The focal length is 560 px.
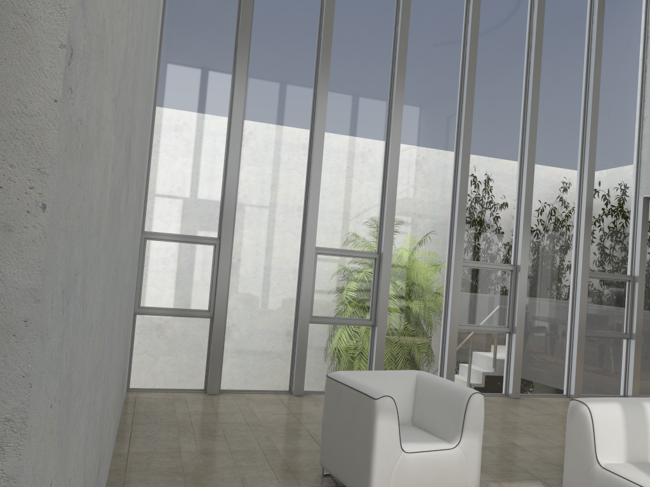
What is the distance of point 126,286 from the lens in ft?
11.7

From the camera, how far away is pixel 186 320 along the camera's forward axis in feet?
19.3

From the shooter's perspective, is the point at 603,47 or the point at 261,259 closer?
the point at 261,259

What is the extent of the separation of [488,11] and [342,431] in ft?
18.6

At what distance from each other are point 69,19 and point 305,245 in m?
5.30

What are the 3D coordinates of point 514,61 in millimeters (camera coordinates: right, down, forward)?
(2385, -2297, 7085)

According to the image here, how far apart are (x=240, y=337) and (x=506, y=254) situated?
342 centimetres

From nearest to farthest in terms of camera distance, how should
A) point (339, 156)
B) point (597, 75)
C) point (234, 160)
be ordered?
point (234, 160) < point (339, 156) < point (597, 75)

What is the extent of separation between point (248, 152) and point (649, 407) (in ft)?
14.2

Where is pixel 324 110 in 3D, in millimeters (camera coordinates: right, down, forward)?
(-4, -1472, 6230)

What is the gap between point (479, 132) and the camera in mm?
6919

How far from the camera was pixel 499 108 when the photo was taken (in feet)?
23.0

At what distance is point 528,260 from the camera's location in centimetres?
695

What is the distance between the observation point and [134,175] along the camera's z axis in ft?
11.1

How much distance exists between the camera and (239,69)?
5967mm

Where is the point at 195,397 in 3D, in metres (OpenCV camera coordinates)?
(-1.29, 1.55, 5.63)

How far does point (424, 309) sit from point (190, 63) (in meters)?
3.79

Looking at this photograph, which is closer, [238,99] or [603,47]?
[238,99]

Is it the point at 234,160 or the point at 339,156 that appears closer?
the point at 234,160

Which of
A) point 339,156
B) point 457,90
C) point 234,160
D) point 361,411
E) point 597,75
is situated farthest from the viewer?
point 597,75

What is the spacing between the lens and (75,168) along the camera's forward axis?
1.09 meters

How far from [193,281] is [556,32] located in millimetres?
5545

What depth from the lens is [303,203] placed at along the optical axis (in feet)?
20.5
